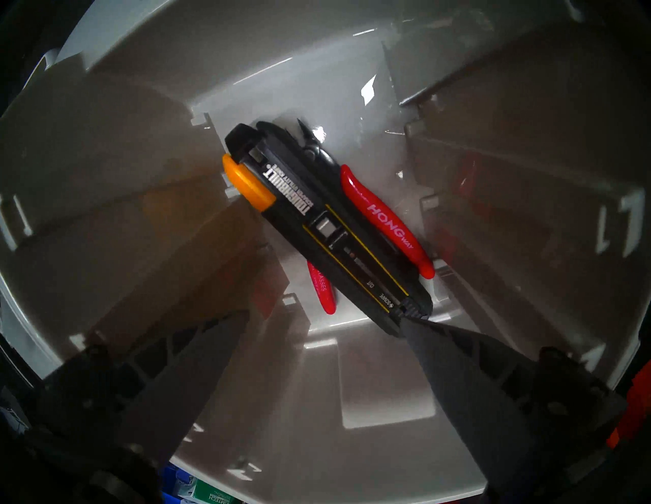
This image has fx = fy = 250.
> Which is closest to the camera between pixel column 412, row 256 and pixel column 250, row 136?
pixel column 250, row 136
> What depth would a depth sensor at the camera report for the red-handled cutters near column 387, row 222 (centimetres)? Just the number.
15.0
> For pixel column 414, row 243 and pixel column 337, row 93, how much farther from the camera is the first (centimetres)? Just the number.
3.2
